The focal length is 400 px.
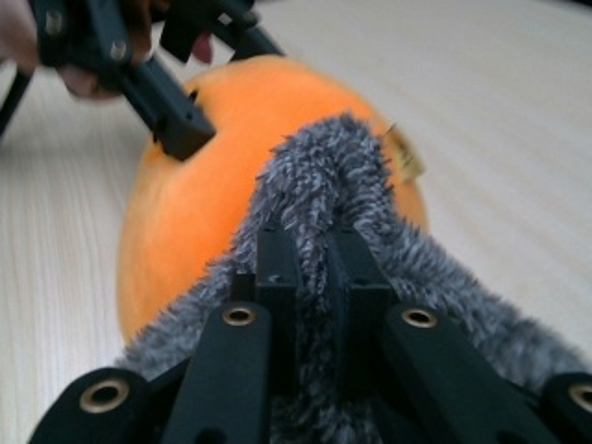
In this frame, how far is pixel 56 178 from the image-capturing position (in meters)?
0.28

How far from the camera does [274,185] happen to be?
9.8 centimetres

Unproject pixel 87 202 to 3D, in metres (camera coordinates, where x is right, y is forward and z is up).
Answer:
(-0.140, 0.259, 0.013)

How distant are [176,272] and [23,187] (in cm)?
22.8

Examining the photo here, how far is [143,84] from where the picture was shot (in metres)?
0.14

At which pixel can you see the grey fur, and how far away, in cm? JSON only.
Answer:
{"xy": [335, 185], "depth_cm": 9.9}

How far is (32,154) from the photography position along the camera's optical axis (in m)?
0.30

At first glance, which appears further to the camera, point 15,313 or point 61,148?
point 61,148

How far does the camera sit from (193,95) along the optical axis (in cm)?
16.5

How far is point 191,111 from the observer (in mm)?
142

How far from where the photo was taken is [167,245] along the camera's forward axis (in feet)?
0.38

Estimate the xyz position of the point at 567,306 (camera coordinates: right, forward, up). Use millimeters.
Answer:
(130, 204, -41)

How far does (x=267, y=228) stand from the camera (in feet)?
0.30

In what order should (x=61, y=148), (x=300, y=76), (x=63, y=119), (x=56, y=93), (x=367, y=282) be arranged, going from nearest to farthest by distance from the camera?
(x=367, y=282), (x=300, y=76), (x=61, y=148), (x=63, y=119), (x=56, y=93)

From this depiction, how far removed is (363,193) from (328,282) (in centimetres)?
2.6

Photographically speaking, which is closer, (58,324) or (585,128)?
(58,324)

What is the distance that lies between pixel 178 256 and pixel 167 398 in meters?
0.06

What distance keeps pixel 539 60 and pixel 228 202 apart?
15.25 inches
